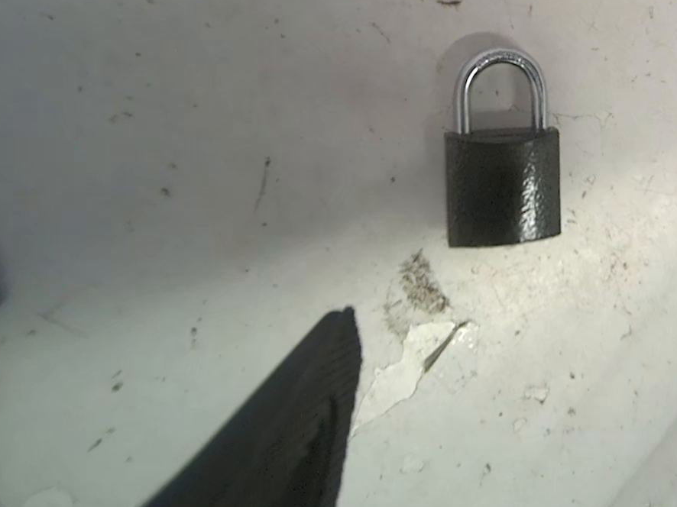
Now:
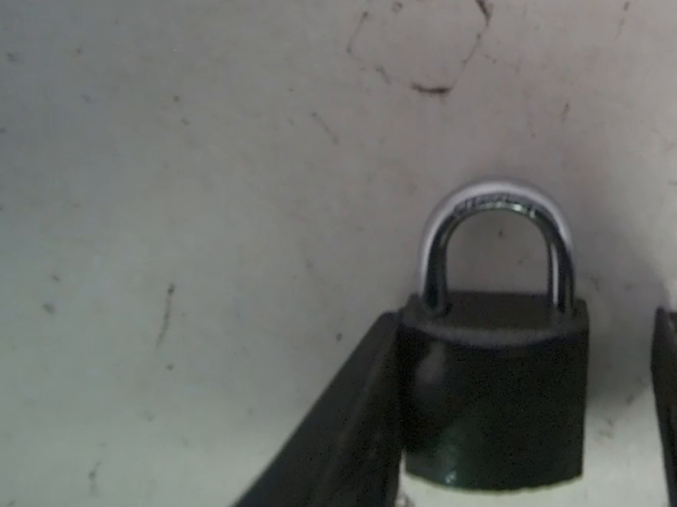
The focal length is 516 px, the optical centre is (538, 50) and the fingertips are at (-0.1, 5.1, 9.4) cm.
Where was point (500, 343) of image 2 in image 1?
[510, 141]
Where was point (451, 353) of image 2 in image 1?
[480, 151]
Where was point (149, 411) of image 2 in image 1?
[246, 265]
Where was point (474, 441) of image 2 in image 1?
[499, 209]
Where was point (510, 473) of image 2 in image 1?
[521, 229]
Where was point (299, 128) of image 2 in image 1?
[363, 34]
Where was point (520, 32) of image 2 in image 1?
out of view
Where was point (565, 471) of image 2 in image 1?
[552, 228]
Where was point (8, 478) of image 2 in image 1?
[115, 350]
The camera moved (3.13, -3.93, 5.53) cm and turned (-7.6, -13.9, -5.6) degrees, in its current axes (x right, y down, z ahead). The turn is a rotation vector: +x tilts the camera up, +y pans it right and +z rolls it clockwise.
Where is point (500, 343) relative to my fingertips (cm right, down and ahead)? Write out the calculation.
In image 1: (510, 141)
Lens distortion: small
With the camera's turn undone = (510, 141) rotated by (7.6, 13.9, 5.6) degrees = (630, 75)
Shift in y = 75 - 343 = -268 px
Pixels from centre = 75 - 50 = 25 px
Depth = (focal length * move down - pixels from centre * move ahead) / shift = (516 * (-3.93) - 25 * 5.53) / (-268) = (-2027.88 - 138.25) / (-268) = -2166.13 / (-268) = 8.1 cm
Right of the camera ~ -0.6 cm
Down from the camera ~ 4.3 cm
Offset = (right, down, depth) - fingertips = (-0.6, 4.3, 8.1) - (-0.1, 5.1, 9.4) = (-0.5, -0.8, -1.3) cm
Between the fingers? maybe
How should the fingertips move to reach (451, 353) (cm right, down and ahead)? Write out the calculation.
In image 1: (480, 151)
Lens distortion: small
With the camera's turn undone = (480, 151) rotated by (7.6, 13.9, 5.6) degrees = (600, 81)
Shift in y = 81 - 353 = -272 px
Pixels from centre = 81 - 50 = 31 px
Depth = (focal length * move down - pixels from centre * move ahead) / shift = (516 * (-3.93) - 31 * 5.53) / (-272) = (-2027.88 - 171.43) / (-272) = -2199.31 / (-272) = 8.1 cm
Right of the camera ~ -1.3 cm
Down from the camera ~ 4.4 cm
Offset = (right, down, depth) - fingertips = (-1.3, 4.4, 8.1) - (-0.1, 5.1, 9.4) = (-1.2, -0.7, -1.3) cm
Between the fingers? maybe
